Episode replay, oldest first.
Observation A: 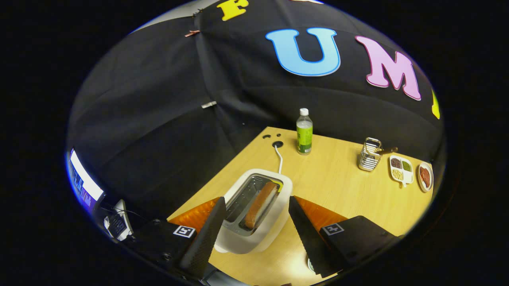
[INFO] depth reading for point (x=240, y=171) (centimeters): 55
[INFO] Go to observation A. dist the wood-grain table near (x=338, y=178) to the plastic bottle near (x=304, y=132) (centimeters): 24
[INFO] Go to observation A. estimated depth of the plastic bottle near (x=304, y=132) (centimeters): 48
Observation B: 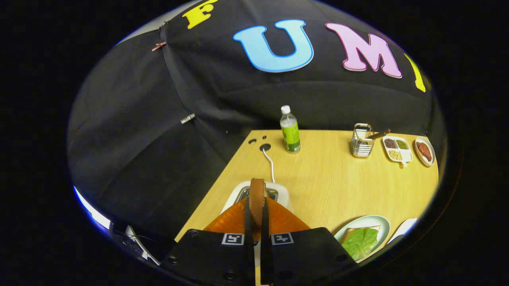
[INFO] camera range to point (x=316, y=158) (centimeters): 47
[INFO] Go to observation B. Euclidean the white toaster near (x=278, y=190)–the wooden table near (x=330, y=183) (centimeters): 24
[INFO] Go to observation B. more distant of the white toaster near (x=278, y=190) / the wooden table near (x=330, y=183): wooden table
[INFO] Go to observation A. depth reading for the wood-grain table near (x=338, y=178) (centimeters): 39
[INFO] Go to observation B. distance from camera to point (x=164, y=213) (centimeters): 56
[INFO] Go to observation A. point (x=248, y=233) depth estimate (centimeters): 17
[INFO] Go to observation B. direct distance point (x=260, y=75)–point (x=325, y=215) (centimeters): 67
